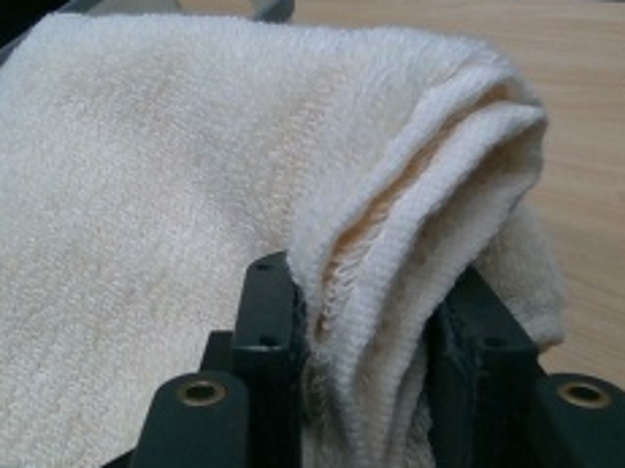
Query: Work out how far point [212, 396] is from the camera's viewpoint. Report lengths in inches.
Result: 2.7
Query: Work out how far point [520, 347] is from the camera's viewpoint. Report lengths in inches.
Result: 2.8
Query: Work out how far point [537, 415] is from the camera's viewpoint. Report lengths in inches.
Result: 2.6
